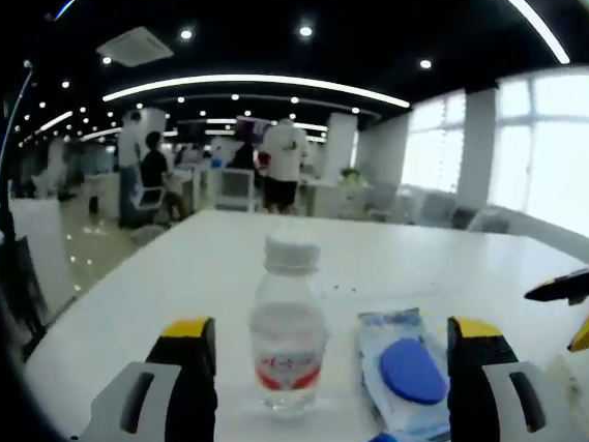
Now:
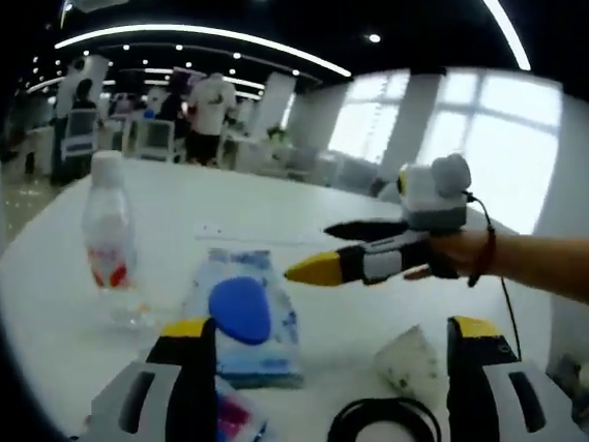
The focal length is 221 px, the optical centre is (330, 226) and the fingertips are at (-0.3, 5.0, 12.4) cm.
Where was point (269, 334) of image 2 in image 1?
[445, 392]
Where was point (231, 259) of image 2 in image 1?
[385, 321]
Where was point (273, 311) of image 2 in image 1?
[440, 367]
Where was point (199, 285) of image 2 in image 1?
[364, 355]
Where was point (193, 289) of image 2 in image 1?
[360, 361]
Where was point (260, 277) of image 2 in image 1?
[417, 336]
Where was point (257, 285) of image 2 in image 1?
[418, 344]
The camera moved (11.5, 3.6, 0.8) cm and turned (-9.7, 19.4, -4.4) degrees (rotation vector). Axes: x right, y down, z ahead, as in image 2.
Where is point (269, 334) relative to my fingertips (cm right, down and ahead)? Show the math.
Same point in image 1: (445, 392)
Lens distortion: too large to triangulate
Depth: about 21.6 cm
Right of the camera: about -6.7 cm
Down from the camera: about 11.9 cm
Offset = (right, down, depth) - fingertips = (-6.7, 11.9, 21.6) - (-0.3, 5.0, 12.4) = (-6.4, 6.9, 9.2) cm
Between the fingers? no
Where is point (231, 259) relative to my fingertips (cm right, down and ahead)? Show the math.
Same point in image 1: (385, 321)
Lens distortion: too large to triangulate
Depth: about 30.4 cm
Right of the camera: about -14.8 cm
Down from the camera: about 4.9 cm
Offset = (right, down, depth) - fingertips = (-14.8, 4.9, 30.4) - (-0.3, 5.0, 12.4) = (-14.5, -0.1, 18.0) cm
Between the fingers? no
